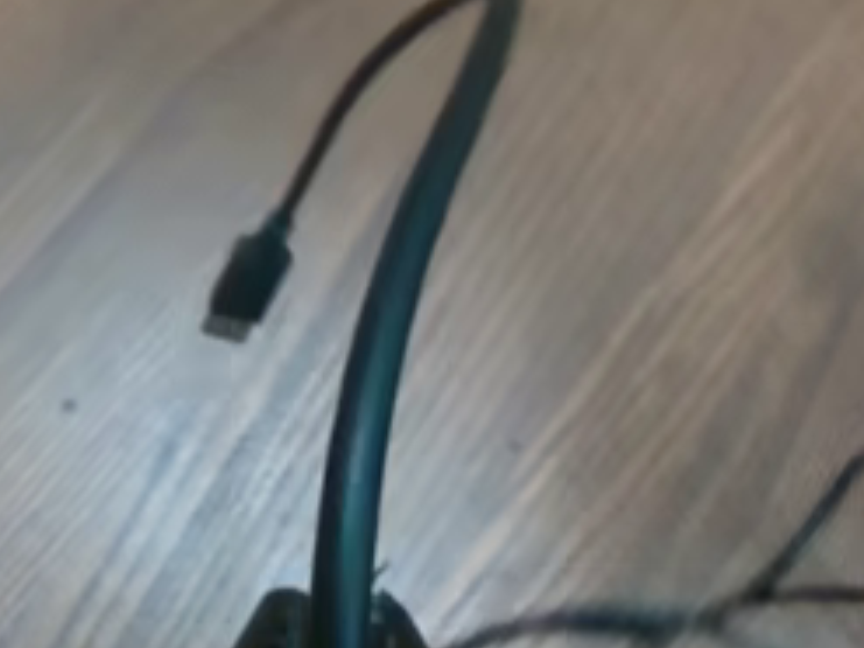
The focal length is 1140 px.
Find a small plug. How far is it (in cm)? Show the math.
Position in the image: (260, 257)
Opposite edges: (220, 336), (278, 221)
Apparent size = √((278 - 220)² + (336 - 221)²) = 129 px
Actual size ≈ 5.7 cm
Depth = focal length · actual size / apparent size = 1140 · 5.7 / 129 = 50.4 cm
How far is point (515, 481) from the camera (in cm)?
46.6
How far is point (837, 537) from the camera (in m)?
0.470
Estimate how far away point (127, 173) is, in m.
0.499
